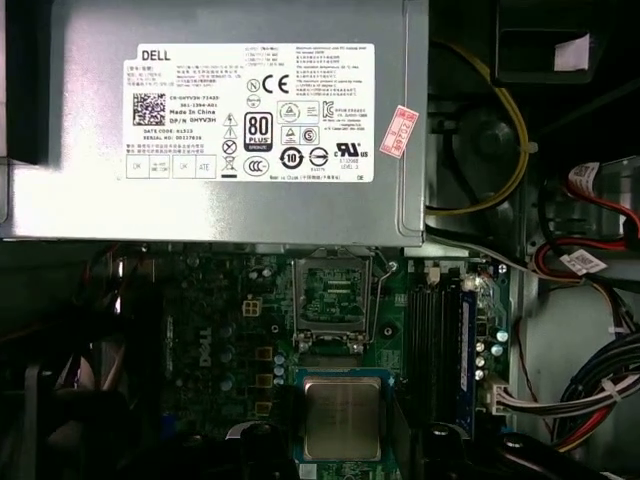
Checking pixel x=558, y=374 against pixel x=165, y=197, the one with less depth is pixel x=165, y=197.
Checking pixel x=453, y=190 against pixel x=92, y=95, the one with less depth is pixel x=92, y=95.
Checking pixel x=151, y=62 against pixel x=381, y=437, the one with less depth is pixel x=151, y=62.
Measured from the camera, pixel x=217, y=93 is 5 inches away.
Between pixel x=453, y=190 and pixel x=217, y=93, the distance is 8 inches.
